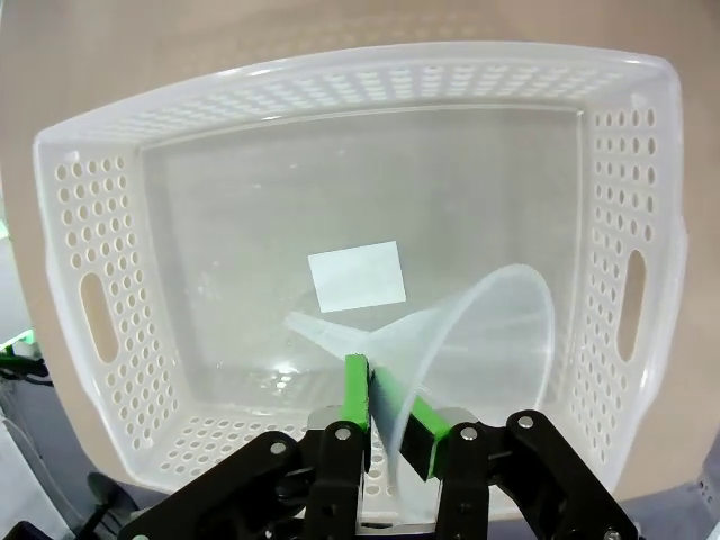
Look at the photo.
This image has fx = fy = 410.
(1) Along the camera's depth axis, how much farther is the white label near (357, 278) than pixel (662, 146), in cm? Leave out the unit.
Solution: 10.8
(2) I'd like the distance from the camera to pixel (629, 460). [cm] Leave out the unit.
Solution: 25.0
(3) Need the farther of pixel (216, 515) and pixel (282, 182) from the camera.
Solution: pixel (282, 182)
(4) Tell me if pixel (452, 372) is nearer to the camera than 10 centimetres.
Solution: No.
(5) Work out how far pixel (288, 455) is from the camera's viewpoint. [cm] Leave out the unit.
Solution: 10.2
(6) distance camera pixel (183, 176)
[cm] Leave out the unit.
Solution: 22.6
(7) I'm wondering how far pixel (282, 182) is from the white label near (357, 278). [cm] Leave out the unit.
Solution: 6.8
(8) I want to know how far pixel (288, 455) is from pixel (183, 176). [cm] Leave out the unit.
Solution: 18.7
